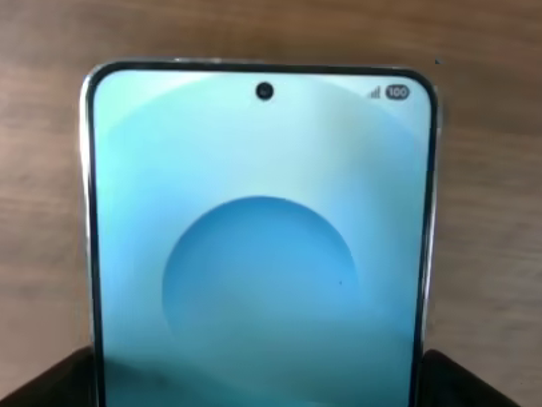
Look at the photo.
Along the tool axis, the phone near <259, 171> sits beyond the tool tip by 0.6 centimeters.
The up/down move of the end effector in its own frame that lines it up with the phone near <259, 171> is 4.5 centimeters up.
